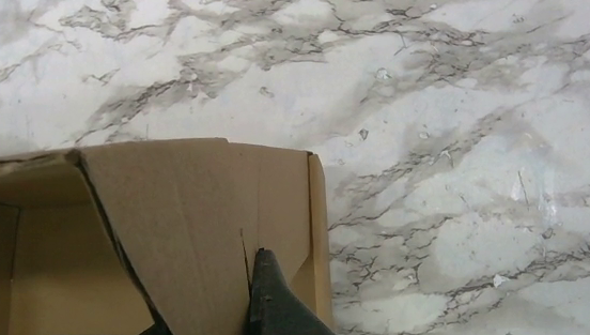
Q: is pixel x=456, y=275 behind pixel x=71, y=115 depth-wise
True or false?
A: false
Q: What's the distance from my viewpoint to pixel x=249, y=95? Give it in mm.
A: 356 mm
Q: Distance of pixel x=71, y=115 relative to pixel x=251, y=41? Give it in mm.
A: 162 mm
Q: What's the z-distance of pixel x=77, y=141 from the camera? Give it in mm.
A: 373 mm
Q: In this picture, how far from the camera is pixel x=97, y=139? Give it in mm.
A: 371 mm
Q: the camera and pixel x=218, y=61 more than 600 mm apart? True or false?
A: false
